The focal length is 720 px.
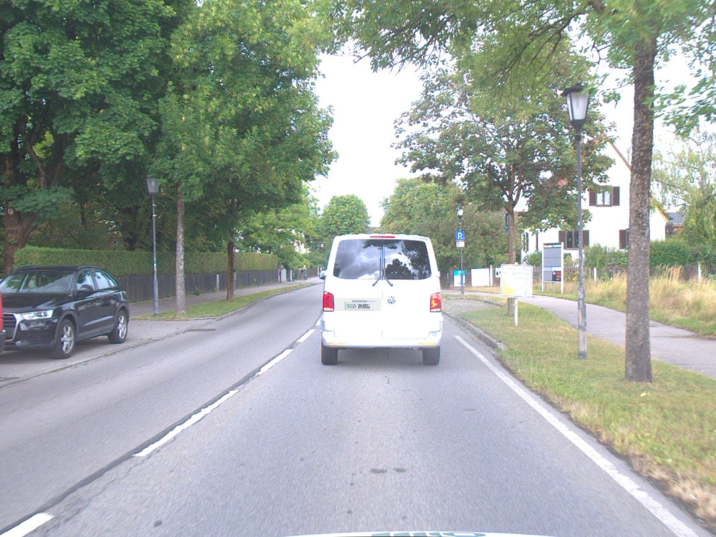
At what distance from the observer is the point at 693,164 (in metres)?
38.8

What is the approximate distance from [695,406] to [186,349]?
9529mm

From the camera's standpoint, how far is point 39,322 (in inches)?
490

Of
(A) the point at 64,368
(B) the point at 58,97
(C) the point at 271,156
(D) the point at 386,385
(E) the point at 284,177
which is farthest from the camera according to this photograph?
(E) the point at 284,177

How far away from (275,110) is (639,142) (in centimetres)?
1646

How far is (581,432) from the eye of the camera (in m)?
6.74

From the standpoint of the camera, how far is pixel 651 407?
738 cm

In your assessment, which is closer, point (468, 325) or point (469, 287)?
point (468, 325)

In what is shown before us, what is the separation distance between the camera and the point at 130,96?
21518mm

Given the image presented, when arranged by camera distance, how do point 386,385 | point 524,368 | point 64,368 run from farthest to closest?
1. point 64,368
2. point 524,368
3. point 386,385

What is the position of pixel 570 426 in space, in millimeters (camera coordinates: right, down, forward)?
(2061, 1457, 6915)

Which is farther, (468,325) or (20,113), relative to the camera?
(20,113)

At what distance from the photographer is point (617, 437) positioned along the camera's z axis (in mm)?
6338

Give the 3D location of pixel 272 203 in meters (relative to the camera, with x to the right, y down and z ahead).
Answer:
(-3.64, -2.67, 31.12)

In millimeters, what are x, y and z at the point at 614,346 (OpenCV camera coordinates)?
(4839, 1392, 13429)

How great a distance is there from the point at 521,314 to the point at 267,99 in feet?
31.2

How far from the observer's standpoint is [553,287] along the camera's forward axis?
1323 inches

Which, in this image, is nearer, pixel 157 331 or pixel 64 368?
pixel 64 368

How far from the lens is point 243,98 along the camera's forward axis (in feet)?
69.3

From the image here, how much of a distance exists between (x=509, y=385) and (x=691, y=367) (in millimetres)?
3522

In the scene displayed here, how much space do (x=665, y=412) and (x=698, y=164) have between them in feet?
117

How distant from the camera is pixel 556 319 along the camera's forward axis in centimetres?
1900

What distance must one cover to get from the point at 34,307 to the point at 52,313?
0.42m
